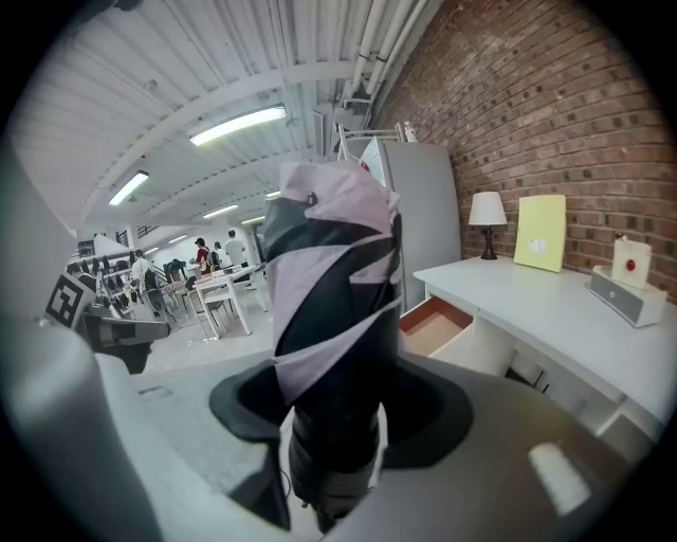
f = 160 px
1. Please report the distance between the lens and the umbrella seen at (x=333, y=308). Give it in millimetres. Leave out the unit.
68
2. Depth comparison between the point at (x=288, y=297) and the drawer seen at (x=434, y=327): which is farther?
drawer seen at (x=434, y=327)
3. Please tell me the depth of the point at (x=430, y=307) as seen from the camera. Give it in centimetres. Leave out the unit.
76.3
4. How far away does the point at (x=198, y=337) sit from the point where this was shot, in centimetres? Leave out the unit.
197.2
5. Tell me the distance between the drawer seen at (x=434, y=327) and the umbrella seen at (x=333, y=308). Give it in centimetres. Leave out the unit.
83.0
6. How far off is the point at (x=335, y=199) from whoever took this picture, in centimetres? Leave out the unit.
7.0
